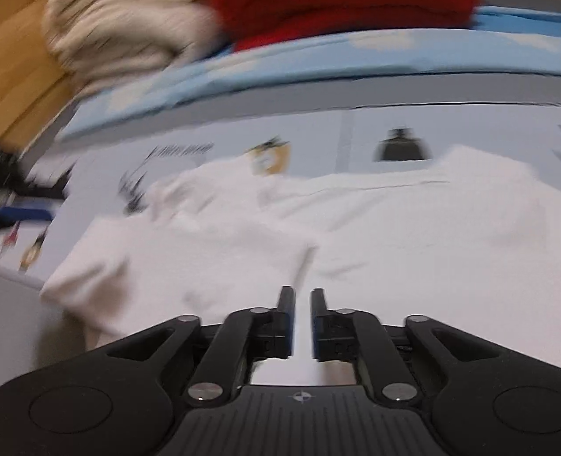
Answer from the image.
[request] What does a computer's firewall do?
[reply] Filters network traffic to block unwanted connections
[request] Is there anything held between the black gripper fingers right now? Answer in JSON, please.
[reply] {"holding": null, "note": "The fingers are apart with nothing gripped between them; white cloth lies just beyond them."}
[request] What distance separates the surface at x=493, y=255 from the camera, in millimetres?
[reply] Around 237 mm
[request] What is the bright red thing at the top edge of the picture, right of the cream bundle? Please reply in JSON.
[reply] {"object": "red fabric, only partly in view"}
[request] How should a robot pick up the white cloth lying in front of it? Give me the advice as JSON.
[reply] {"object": "white cloth", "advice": "Pinch a raised fold or an edge, close the fingers firmly, and lift slowly so the fabric doesn't slip or snag."}
